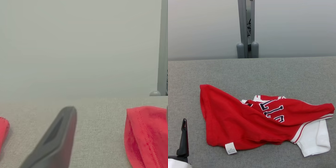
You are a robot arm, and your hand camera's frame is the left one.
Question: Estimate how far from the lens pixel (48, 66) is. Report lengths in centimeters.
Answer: 79.1 cm

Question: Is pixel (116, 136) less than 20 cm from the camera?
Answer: no

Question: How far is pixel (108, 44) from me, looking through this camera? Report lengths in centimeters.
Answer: 72.3 cm

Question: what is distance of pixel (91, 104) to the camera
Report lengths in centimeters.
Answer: 46.9 cm

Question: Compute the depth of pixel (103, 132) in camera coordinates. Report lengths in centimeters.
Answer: 35.8 cm

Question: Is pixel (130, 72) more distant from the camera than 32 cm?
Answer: yes

